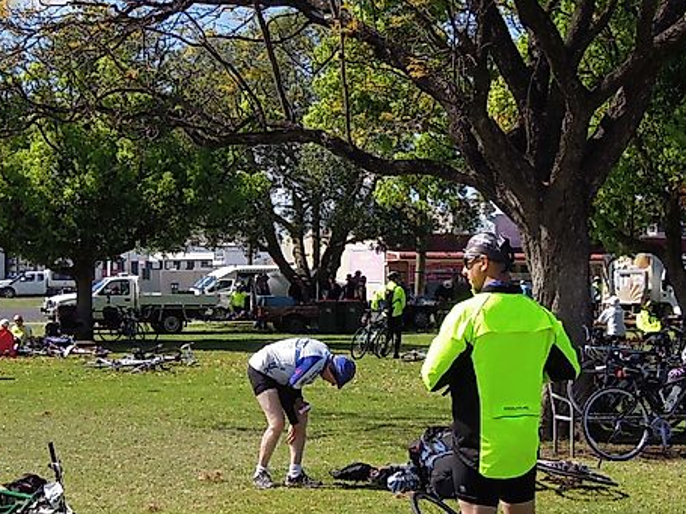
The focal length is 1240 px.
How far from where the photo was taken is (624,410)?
13.0 meters

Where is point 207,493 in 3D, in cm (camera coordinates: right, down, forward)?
(-110, 193, 998)

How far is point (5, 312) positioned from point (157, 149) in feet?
74.5

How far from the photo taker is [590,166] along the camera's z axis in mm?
13423

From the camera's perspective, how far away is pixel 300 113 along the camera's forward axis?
3134 centimetres

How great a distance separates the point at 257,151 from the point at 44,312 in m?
9.16

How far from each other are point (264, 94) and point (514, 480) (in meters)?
12.6

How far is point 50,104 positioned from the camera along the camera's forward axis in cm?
1452

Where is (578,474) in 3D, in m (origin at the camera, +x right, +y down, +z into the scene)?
(2.01, 1.86, 10.60)

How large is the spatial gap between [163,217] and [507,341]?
24.8 meters

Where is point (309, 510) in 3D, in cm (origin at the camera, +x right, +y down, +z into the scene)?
(-25, 191, 929)

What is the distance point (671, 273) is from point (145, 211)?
12416 millimetres

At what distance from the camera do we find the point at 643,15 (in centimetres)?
1301

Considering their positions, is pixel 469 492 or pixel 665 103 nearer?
pixel 469 492

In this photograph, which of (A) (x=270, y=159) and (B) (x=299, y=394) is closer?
(B) (x=299, y=394)

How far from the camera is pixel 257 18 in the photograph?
14.4m

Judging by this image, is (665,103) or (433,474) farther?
(665,103)

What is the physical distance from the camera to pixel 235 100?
1609 cm

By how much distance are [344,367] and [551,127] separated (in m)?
5.31

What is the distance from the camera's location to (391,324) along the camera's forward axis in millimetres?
26198

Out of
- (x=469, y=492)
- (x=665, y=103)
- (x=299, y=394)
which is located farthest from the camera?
(x=665, y=103)

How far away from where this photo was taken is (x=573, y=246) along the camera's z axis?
13.3 m

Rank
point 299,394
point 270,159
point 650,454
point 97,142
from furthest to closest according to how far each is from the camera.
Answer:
point 270,159 → point 97,142 → point 650,454 → point 299,394
